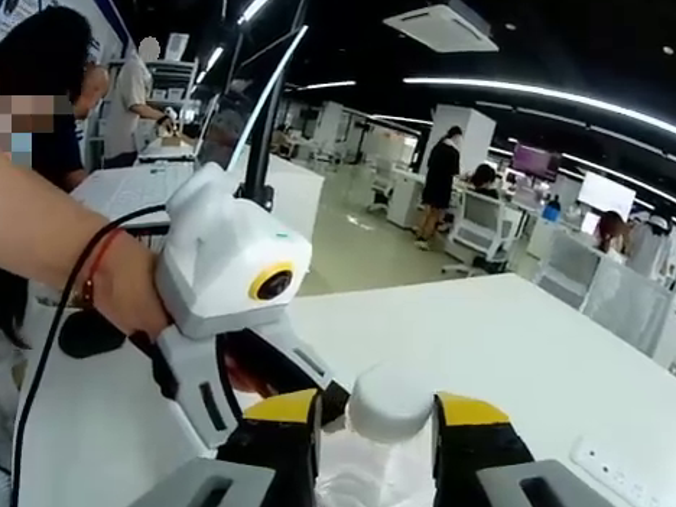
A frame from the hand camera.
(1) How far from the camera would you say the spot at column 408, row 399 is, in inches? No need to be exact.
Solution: 4
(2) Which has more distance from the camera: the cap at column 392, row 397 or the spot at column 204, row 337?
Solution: spot at column 204, row 337
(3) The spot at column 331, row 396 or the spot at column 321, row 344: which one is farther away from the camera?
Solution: spot at column 321, row 344
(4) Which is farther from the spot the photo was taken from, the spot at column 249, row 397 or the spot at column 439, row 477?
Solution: spot at column 249, row 397
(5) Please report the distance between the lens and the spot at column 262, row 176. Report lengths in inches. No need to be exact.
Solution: 19
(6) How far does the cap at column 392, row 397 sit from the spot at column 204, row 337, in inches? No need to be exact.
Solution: 4
